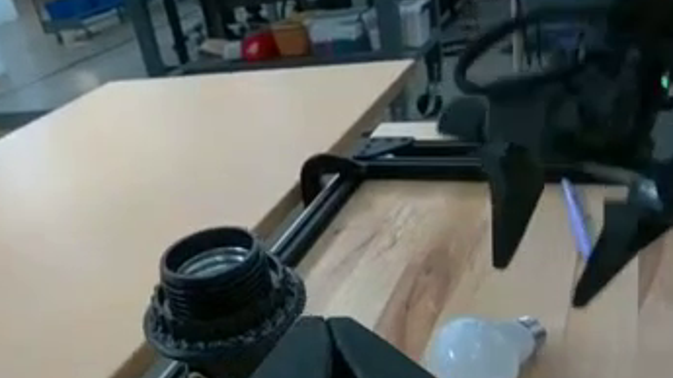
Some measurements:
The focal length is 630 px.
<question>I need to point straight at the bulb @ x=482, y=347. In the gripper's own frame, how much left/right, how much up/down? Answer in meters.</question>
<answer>Aligning the claw with the bulb @ x=482, y=347 in the gripper's frame takes 0.130 meters right and 0.157 meters down.</answer>
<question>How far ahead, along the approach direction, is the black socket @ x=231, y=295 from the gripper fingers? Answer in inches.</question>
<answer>3.0 inches ahead.</answer>
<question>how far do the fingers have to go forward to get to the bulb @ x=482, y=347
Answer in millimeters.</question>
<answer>269 millimeters forward.</answer>
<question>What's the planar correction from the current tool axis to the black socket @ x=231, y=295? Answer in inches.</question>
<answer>It's 0.9 inches left and 1.0 inches down in the gripper's frame.</answer>
